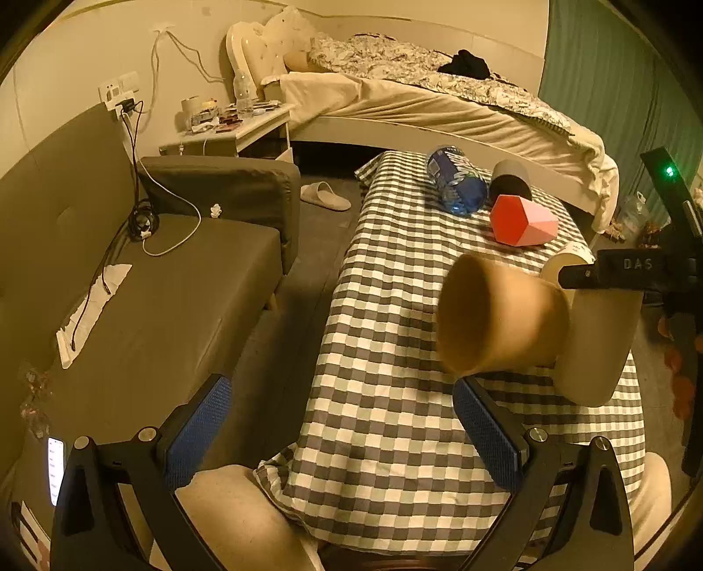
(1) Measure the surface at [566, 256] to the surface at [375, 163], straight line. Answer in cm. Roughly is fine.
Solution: 40 centimeters.
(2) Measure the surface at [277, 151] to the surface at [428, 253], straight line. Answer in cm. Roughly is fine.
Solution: 113 centimeters.
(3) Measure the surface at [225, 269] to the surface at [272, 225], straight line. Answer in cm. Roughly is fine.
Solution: 18 centimeters.
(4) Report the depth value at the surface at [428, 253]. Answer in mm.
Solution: 278 millimeters.
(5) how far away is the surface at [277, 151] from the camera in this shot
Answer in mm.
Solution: 1107 millimeters.
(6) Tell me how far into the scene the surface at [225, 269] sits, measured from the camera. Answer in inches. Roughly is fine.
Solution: 21 inches.
